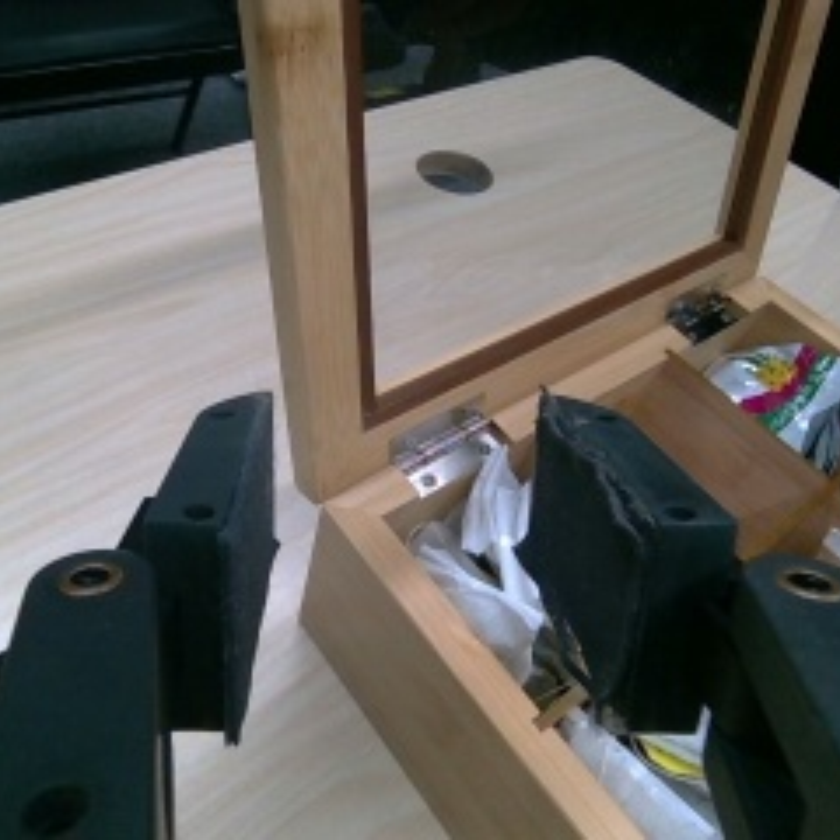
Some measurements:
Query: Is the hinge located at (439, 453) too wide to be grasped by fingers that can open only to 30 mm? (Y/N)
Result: N
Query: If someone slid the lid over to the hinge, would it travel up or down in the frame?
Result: down
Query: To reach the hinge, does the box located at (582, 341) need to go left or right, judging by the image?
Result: left
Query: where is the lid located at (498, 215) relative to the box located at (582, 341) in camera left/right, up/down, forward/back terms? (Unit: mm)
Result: 37 to the left, 33 up, 38 back
